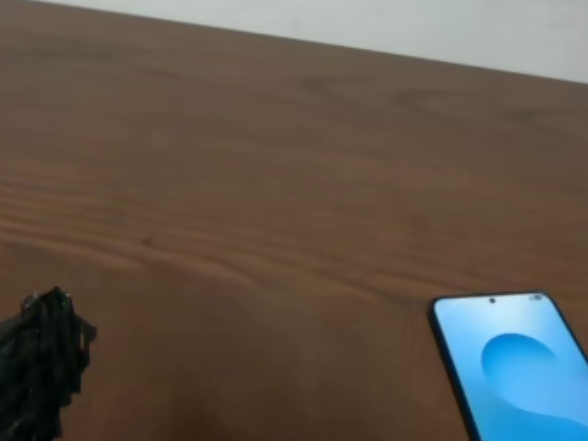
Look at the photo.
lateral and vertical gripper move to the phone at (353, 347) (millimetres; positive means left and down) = [+0, +153]
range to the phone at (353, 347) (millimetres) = 292
